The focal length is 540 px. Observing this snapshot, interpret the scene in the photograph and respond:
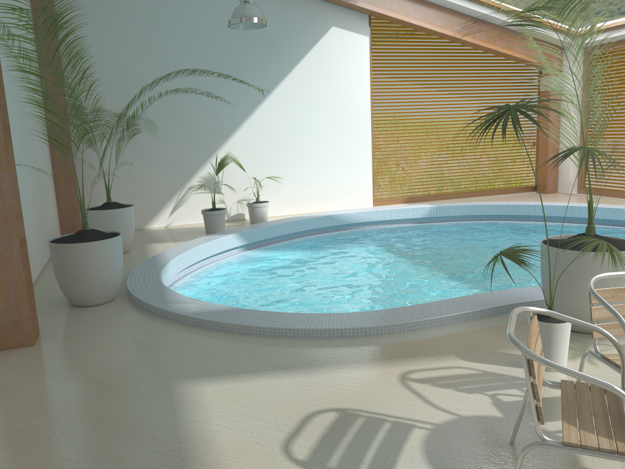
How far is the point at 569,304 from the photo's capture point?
12.9ft

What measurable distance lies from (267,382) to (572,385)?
1779mm

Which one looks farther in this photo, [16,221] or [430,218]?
[430,218]

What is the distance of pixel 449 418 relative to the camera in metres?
2.92

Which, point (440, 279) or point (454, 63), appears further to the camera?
point (454, 63)

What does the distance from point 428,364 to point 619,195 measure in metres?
8.96

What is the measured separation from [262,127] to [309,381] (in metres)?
7.12

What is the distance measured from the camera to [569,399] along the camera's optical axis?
2.35m

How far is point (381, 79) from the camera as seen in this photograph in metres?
17.8

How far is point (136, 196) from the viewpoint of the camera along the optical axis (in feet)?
30.7

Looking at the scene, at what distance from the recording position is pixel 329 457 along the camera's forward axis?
2.62m

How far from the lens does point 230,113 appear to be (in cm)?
964

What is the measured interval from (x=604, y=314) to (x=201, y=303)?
3.25m

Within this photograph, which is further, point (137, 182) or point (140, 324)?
point (137, 182)

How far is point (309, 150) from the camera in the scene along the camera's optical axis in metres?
10.2

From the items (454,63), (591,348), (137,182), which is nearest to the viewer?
(591,348)

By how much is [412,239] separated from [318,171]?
2457mm

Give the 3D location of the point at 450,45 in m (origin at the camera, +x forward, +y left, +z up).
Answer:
(11.32, -2.88, 3.95)

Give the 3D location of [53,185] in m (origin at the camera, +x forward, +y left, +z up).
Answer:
(8.51, 4.07, 0.77)

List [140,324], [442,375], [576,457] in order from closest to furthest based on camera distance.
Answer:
[576,457] < [442,375] < [140,324]

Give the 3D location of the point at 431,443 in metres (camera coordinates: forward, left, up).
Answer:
(2.70, -0.59, -1.04)

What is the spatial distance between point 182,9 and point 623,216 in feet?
26.8

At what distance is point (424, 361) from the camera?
12.0 ft
